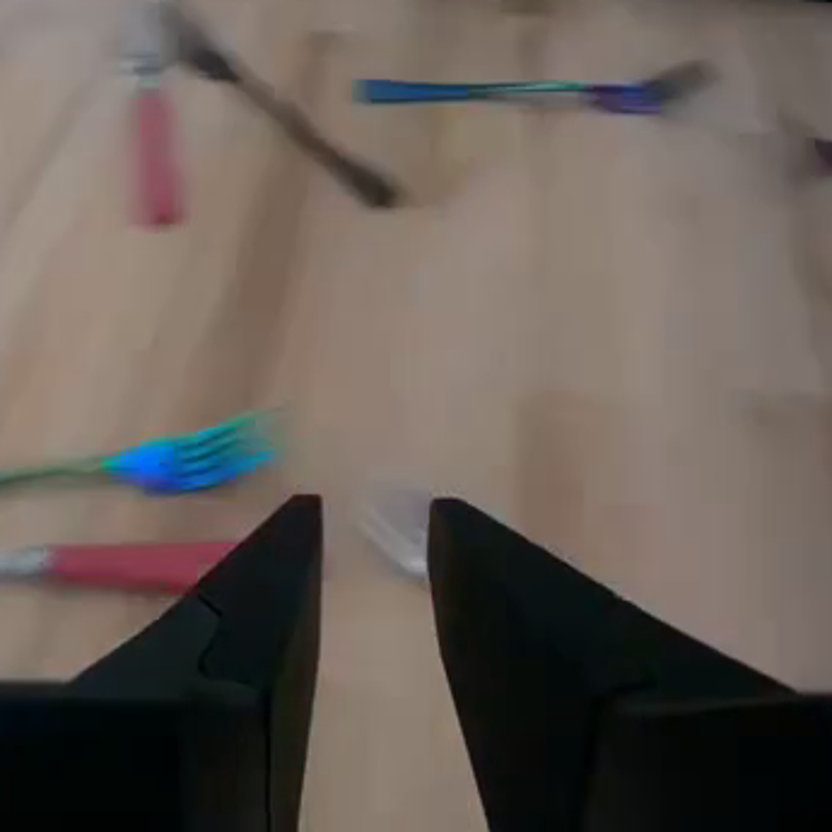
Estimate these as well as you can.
vertical aim offset for the dark utensil at pixel column 203, row 56, gripper frame: Up 9.3 centimetres
TCP to the red handle at pixel column 129, row 565 along tool axis: 14.5 centimetres
the red handle at pixel column 129, row 565 alignment move from the gripper axis: Left 7.8 centimetres; down 9.3 centimetres
